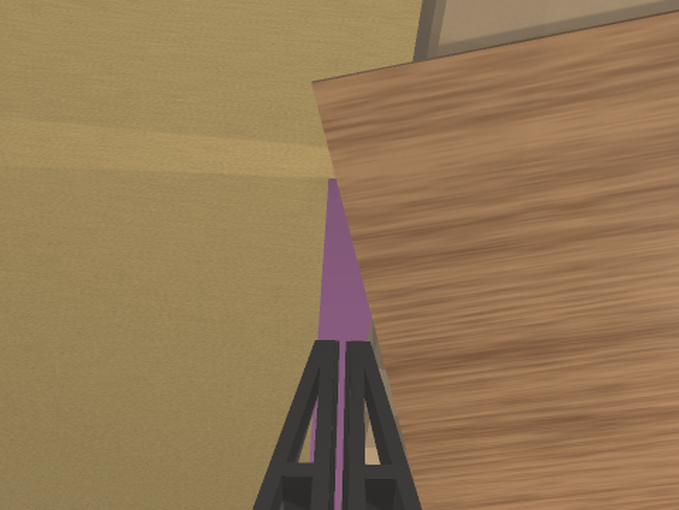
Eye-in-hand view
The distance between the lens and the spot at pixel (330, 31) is 96 centimetres.
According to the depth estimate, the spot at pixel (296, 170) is 110 centimetres from the camera.
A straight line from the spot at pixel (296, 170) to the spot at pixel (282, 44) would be 21 centimetres long.
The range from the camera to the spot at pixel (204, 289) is 126 centimetres.
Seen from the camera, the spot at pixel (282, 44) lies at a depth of 97 centimetres.
